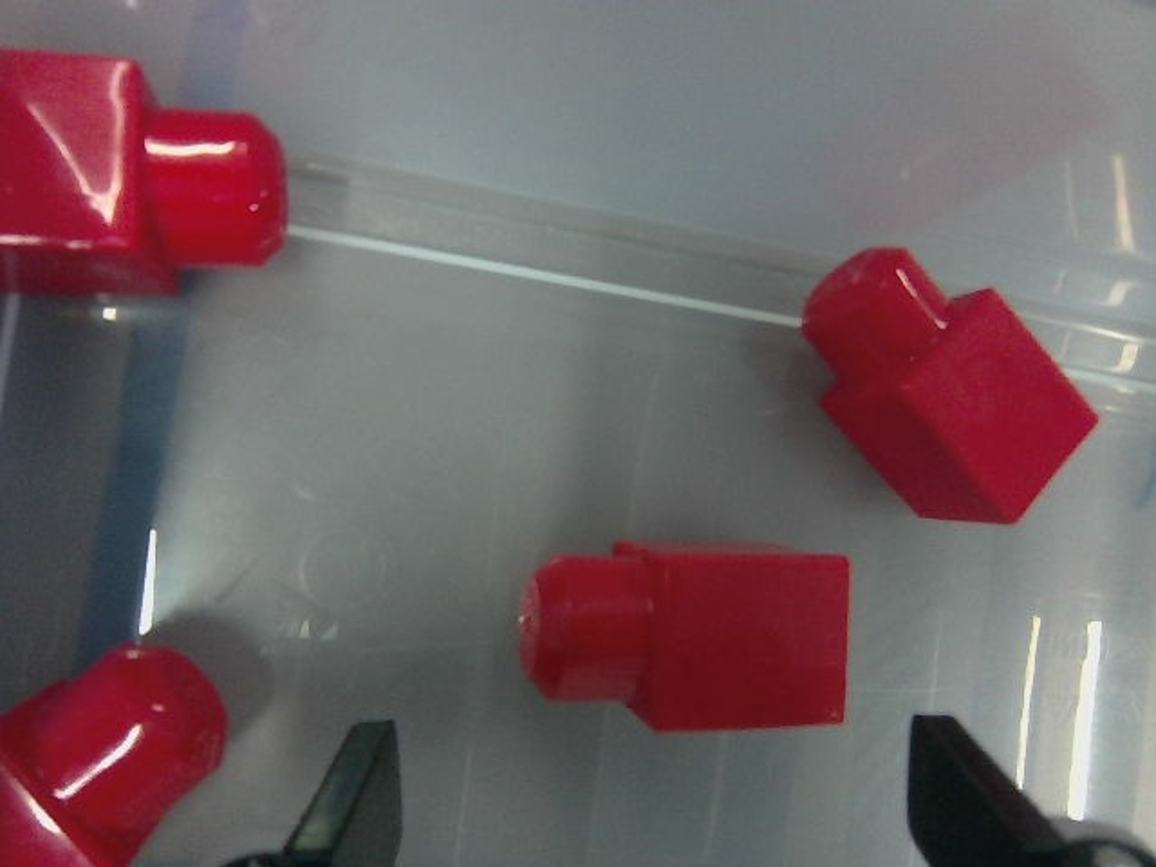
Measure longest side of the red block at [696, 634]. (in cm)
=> 6.0 cm
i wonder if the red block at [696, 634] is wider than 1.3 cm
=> yes
